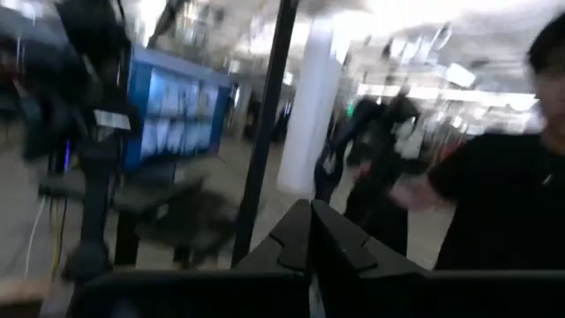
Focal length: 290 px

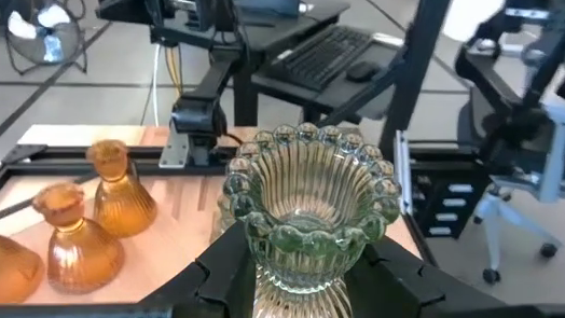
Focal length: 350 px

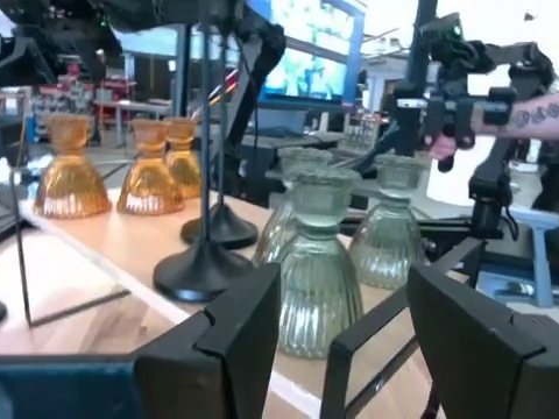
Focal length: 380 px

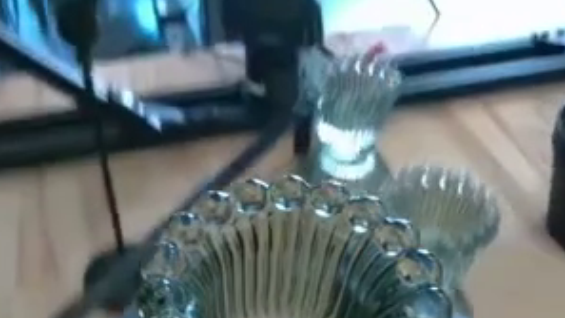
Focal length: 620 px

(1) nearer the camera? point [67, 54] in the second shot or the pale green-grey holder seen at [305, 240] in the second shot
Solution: The pale green-grey holder seen at [305, 240] in the second shot
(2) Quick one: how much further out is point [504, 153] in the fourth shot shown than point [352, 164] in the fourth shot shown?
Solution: Approximately 33.9 centimeters
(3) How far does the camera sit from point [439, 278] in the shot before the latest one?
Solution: Approximately 9.0 centimeters
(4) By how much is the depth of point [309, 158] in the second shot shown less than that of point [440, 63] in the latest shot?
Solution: 62.0 centimeters
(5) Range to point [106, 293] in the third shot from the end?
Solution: Approximately 30.9 centimeters
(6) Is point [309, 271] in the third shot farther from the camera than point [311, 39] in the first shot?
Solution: No
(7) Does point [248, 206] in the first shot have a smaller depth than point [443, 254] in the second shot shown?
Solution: Yes
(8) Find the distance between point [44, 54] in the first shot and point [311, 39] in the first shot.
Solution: Approximately 330.5 centimeters
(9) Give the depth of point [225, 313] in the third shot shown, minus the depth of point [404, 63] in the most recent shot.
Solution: -64.5 centimeters
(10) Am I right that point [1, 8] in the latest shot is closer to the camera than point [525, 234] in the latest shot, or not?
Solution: No
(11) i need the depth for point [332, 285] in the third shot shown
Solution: Approximately 21.6 centimeters
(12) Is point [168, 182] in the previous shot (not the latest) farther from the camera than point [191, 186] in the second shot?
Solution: No
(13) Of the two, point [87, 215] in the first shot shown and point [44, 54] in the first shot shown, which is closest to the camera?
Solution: Point [44, 54] in the first shot shown
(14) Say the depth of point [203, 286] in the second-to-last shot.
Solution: Approximately 28.1 centimeters
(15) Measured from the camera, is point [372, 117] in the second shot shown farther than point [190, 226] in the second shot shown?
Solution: Yes
